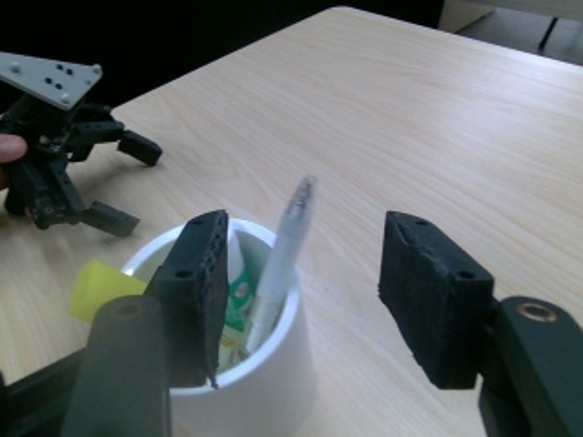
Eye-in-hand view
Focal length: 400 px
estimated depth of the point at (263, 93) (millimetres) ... 469
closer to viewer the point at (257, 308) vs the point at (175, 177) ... point at (257, 308)
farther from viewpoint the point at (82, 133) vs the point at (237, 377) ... point at (82, 133)
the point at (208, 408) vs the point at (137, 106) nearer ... point at (208, 408)
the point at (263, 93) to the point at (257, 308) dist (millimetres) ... 356
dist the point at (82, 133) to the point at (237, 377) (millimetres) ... 289
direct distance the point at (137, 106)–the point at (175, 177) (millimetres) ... 174
